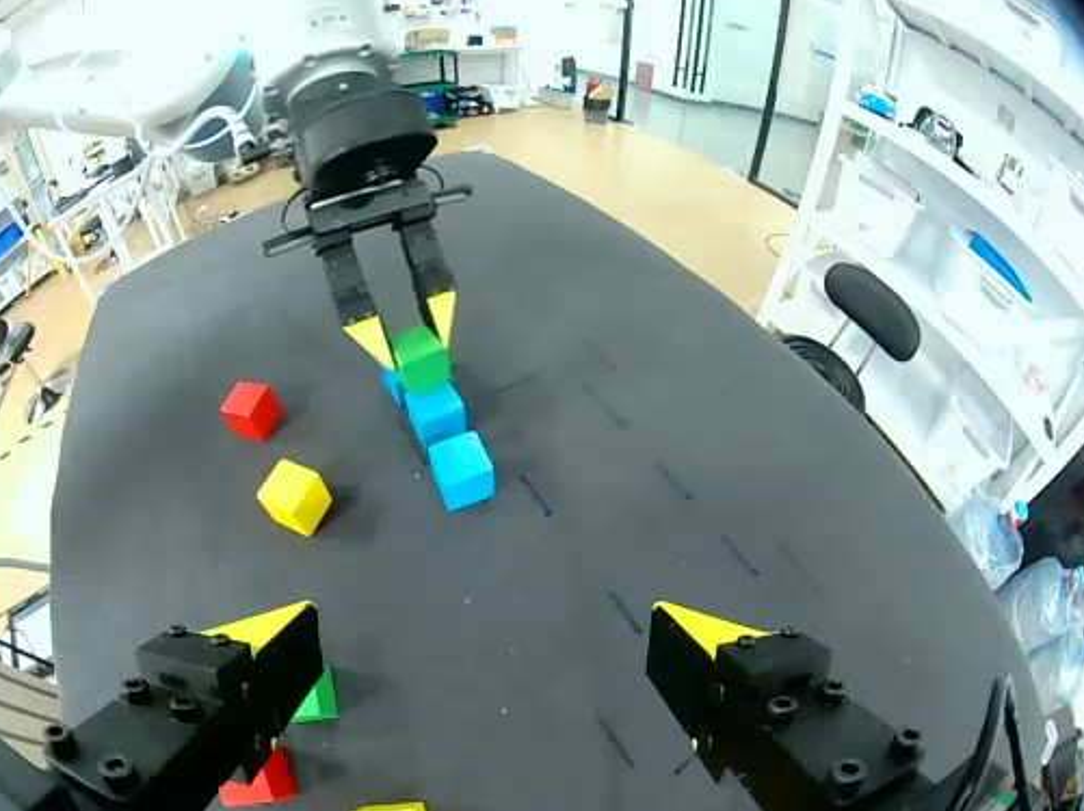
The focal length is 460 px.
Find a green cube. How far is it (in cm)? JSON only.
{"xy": [422, 357], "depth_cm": 26.8}
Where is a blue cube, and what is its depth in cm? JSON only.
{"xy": [459, 463], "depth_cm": 25.6}
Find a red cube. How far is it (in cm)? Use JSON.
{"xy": [254, 411], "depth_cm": 28.6}
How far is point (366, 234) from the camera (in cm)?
48.1
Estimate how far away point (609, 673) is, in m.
0.213
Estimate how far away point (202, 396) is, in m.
0.330
